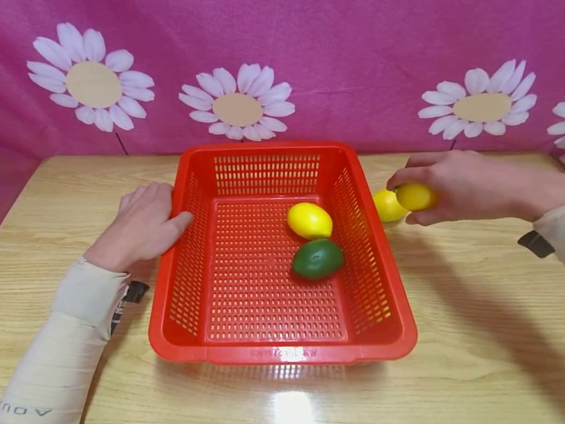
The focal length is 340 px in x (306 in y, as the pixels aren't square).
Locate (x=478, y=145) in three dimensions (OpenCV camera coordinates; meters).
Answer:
(0.366, -0.139, 0.684)

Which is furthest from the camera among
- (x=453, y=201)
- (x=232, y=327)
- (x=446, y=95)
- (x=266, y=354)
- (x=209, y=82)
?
(x=446, y=95)

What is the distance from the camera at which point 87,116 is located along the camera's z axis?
528 millimetres

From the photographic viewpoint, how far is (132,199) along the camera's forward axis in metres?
0.421

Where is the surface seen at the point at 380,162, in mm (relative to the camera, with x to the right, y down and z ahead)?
(182, -104, 660)

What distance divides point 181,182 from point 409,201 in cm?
29.9

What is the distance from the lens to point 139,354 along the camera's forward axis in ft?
1.317

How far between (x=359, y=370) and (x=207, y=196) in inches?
13.61

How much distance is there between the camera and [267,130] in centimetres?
58.3

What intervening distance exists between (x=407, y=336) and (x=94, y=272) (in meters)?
0.321

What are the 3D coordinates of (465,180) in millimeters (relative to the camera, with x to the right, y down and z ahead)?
(181, -35, 361)

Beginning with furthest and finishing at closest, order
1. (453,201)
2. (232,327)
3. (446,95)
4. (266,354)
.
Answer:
1. (446,95)
2. (232,327)
3. (453,201)
4. (266,354)

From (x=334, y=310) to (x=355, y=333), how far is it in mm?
44

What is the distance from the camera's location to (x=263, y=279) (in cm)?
48.3

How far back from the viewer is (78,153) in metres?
0.618

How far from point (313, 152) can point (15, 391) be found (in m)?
0.485

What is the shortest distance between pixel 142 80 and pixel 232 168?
208mm

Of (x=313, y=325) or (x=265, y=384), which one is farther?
(x=313, y=325)

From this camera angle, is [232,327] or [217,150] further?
[217,150]

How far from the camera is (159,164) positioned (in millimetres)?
642

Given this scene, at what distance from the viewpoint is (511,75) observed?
1.707 feet

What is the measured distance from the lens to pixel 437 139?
2.174ft

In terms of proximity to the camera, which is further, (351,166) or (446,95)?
(446,95)
